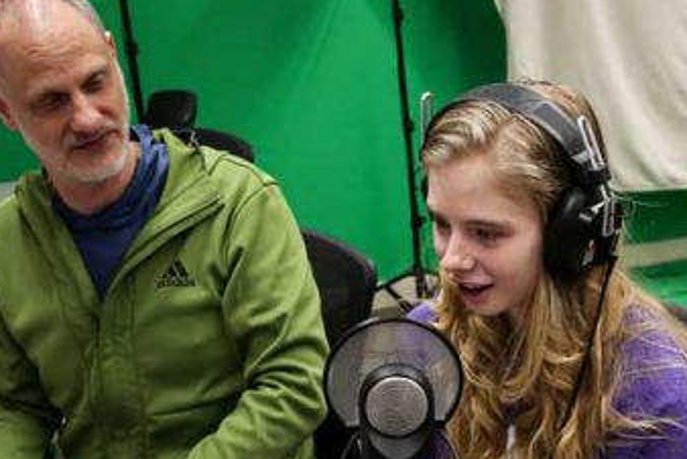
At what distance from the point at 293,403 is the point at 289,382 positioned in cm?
3

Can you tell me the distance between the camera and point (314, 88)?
135 inches

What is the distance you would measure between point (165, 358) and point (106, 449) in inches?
7.6

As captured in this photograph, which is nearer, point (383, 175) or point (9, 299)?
point (9, 299)

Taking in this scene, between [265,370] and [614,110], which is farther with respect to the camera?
[614,110]

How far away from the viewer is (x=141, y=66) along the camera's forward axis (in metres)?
3.30

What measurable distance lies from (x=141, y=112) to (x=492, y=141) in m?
2.29

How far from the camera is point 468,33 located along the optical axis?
139 inches

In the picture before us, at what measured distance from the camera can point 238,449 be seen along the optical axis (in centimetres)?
134

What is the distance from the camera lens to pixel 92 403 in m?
1.47

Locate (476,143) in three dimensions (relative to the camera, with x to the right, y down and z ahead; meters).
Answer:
(0.14, -0.09, 0.97)

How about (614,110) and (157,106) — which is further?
(614,110)

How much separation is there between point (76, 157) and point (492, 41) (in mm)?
2410

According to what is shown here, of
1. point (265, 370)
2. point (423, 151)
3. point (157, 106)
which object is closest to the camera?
point (423, 151)

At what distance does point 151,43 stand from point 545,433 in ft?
8.43

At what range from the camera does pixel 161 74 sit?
10.9 feet

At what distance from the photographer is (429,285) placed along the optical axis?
11.7 ft

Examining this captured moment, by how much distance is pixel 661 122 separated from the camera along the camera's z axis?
3504 millimetres

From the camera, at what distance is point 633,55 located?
135 inches

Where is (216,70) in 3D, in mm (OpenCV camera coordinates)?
(-425, -537, 3347)

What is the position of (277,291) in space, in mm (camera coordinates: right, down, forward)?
(-96, 93, 1417)

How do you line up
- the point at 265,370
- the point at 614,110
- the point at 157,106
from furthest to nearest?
the point at 614,110, the point at 157,106, the point at 265,370

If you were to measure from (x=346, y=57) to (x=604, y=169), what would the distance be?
2.58 meters
